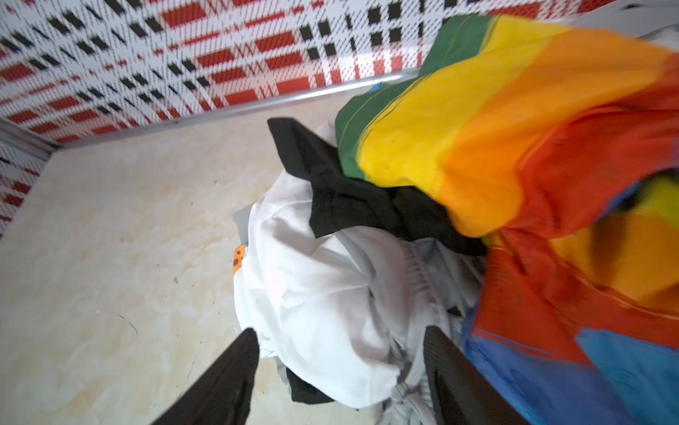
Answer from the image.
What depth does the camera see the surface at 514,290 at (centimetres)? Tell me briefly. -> 14.6 cm.
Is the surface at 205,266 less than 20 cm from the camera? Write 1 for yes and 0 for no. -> 0
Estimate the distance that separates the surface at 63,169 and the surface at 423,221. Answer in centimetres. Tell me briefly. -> Roughly 73.9 cm.
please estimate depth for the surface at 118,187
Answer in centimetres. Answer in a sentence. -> Its depth is about 44.1 cm.
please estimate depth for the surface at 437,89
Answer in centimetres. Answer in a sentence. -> I'd estimate 16.0 cm.
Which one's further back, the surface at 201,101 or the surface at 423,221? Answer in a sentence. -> The surface at 201,101 is the farther one.
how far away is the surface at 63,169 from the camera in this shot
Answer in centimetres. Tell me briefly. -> Roughly 50.5 cm from the viewpoint.
